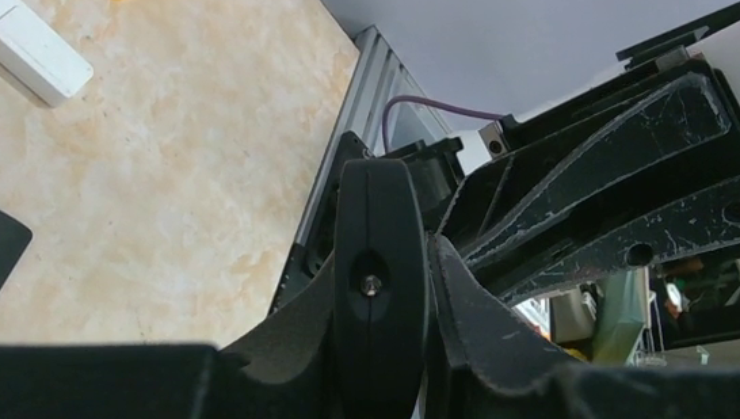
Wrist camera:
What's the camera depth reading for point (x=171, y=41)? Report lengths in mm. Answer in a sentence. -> I'd estimate 510 mm.
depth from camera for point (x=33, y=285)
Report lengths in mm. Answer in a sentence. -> Point (x=33, y=285) sits about 367 mm away.
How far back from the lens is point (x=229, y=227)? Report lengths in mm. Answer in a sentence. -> Its depth is about 510 mm.
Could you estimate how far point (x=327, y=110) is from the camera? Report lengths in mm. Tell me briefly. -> Maybe 678 mm.
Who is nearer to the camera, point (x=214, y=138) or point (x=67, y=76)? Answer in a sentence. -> Point (x=67, y=76) is closer to the camera.
